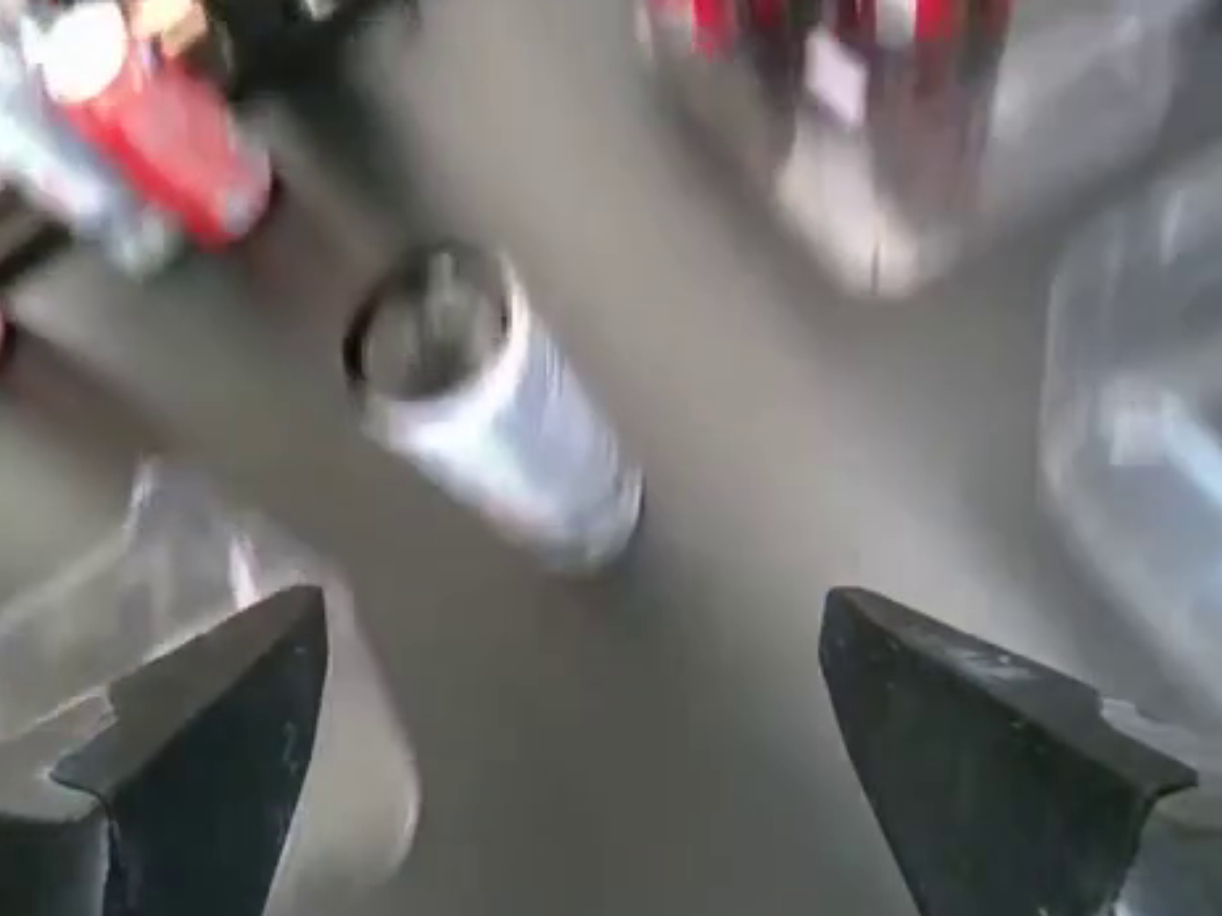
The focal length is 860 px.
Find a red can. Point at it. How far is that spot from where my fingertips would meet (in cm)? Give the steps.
Where the fingertips would meet: at (577, 626), depth ≈ 10.9 cm
Red can: at (149, 109), depth ≈ 44.0 cm
Ahead = object depth - fingertip depth = 44.0 - 10.9 = 33.1 cm
Right of the fingertips ≈ -18.9 cm
Down from the fingertips ≈ -21.1 cm
Distance = sqrt(ahead^2 + right^2 + down^2) = sqrt(33.1^2 + (-18.9)^2 + (-21.1)^2) = 43.6 cm
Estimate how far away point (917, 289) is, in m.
0.36
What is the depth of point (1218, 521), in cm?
28.6
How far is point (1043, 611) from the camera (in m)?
0.30
